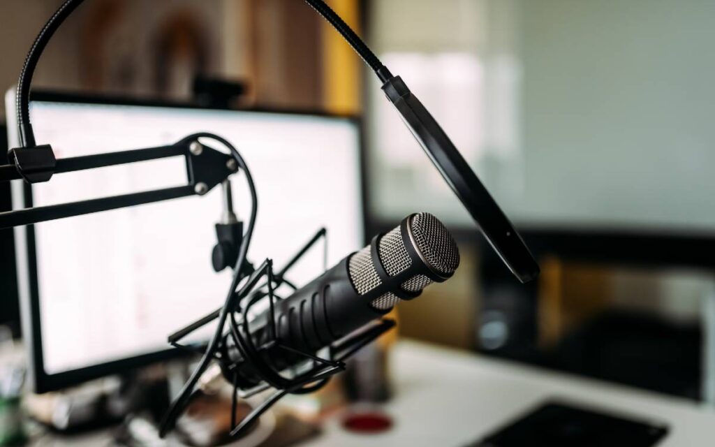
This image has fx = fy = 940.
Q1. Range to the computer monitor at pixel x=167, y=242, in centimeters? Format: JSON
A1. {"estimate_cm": 104.0}

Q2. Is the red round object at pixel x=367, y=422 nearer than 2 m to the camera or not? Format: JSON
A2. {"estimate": true}

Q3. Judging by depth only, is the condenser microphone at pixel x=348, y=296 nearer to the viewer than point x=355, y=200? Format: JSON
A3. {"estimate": true}

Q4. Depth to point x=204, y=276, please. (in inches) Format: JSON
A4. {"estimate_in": 42.4}

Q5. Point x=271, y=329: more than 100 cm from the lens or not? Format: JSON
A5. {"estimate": false}

